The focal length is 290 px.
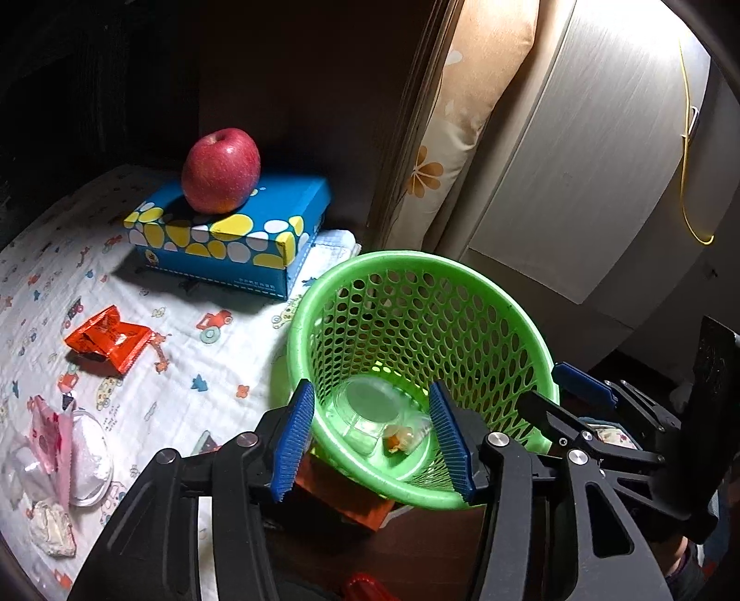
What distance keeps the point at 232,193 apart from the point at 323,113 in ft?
0.512

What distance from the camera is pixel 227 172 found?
8.36 inches

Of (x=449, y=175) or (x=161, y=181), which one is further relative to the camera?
(x=449, y=175)

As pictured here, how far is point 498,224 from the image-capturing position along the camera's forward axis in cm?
54.7

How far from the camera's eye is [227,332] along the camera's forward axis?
26.1cm

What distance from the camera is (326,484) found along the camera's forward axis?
420 millimetres

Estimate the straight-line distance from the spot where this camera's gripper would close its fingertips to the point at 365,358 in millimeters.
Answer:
300

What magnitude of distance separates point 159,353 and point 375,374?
0.334m

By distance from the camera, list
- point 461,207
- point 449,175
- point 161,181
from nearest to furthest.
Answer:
1. point 161,181
2. point 449,175
3. point 461,207

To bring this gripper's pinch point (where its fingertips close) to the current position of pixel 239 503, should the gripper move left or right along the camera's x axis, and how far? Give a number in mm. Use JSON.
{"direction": "left", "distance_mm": 30}

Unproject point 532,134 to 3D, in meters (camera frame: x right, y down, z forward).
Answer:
(0.302, -0.334, 0.384)

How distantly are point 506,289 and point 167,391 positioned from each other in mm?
712

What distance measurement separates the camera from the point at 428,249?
3.032 ft

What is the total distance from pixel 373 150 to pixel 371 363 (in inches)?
12.21

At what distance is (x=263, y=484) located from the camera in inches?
2.39

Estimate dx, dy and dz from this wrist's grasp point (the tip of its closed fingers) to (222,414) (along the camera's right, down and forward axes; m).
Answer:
(-0.125, 0.051, 0.079)

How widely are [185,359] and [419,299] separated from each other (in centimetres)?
28.2

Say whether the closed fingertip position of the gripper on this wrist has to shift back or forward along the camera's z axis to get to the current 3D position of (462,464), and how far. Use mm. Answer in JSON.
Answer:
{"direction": "back", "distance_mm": 59}

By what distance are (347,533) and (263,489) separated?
760 millimetres

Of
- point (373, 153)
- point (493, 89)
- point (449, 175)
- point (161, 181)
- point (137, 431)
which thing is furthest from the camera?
point (449, 175)

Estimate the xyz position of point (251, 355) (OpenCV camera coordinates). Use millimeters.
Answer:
(-111, 38, 251)

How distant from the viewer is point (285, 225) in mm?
248

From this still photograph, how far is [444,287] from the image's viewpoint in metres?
0.345

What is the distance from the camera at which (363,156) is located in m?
0.311

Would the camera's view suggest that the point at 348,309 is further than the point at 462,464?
Yes

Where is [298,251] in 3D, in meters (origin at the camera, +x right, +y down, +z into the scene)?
(-0.070, -0.062, 0.270)

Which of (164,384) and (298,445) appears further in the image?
(164,384)
